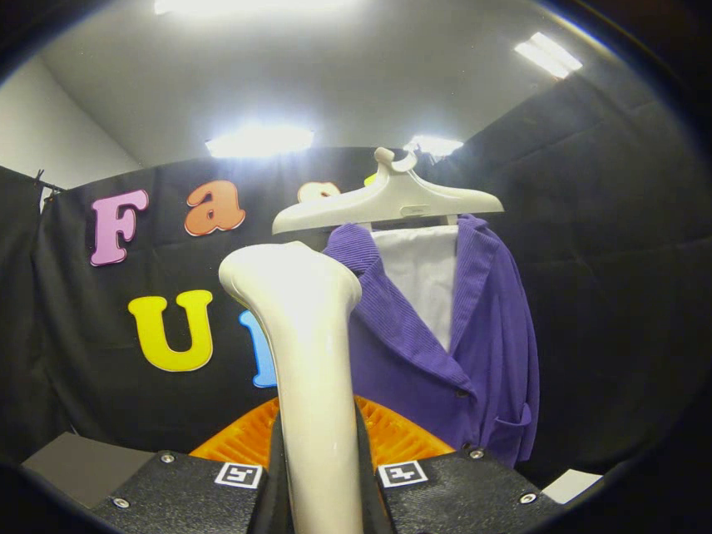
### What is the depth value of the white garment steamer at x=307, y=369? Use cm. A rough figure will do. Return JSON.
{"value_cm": 11}

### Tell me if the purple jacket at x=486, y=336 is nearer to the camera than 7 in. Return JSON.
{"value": false}

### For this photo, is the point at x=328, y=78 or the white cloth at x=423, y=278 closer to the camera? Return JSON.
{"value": "white cloth at x=423, y=278"}

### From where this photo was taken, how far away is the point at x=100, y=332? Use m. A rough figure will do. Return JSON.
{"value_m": 0.60}

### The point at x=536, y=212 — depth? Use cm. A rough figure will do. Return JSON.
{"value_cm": 72}

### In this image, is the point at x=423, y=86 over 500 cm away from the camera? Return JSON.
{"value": false}

